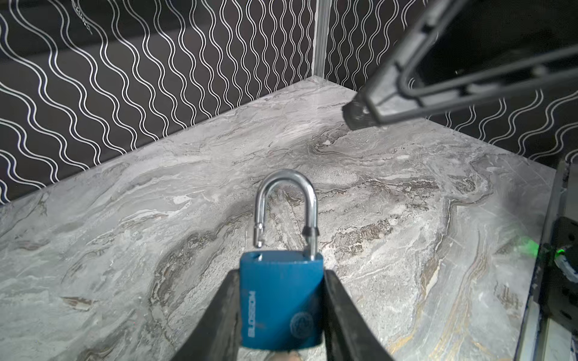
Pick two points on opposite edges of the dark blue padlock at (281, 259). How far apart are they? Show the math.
True span ≈ 3.6 cm
Edge pixels: (240, 259), (322, 259)
Apparent span = 322 - 240 = 82 px
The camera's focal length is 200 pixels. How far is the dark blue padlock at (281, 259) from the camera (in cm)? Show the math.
Depth = focal length * true span / apparent span = 200 * 3.6 / 82 = 8.8 cm
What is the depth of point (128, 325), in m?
0.261
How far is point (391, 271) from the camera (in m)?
0.303
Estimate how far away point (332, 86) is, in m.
0.746
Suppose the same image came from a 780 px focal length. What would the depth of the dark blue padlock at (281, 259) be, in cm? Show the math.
Depth = focal length * true span / apparent span = 780 * 3.6 / 82 = 34.2 cm
